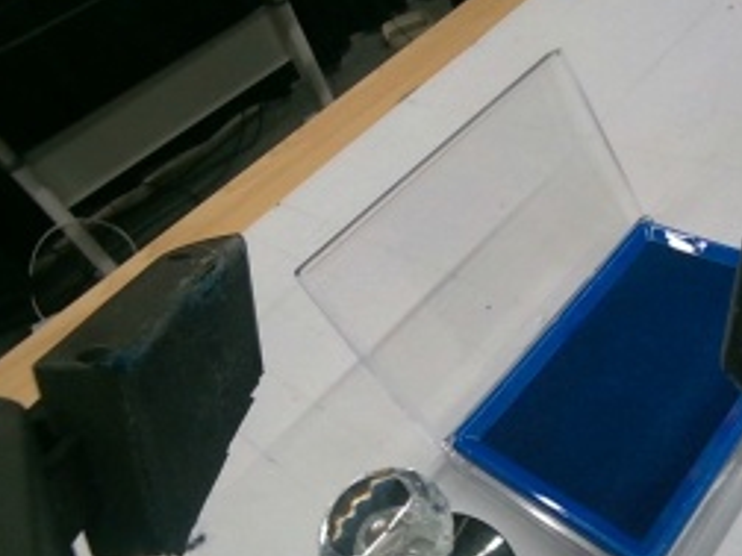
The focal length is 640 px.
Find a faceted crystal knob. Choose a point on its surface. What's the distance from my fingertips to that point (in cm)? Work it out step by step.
Where the fingertips would meet: at (488, 287), depth ≈ 10.8 cm
Faceted crystal knob: at (387, 528), depth ≈ 15.3 cm
Ahead = object depth − fingertip depth = 15.3 − 10.8 = 4.5 cm
Right of the fingertips ≈ -2.2 cm
Down from the fingertips ≈ 5.6 cm
Straight-line distance = √(ahead² + right² + down²) = √(4.5² + (-2.2)² + 5.6²) = 7.5 cm
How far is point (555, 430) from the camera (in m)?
0.22
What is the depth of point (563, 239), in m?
0.27
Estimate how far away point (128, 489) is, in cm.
7.1
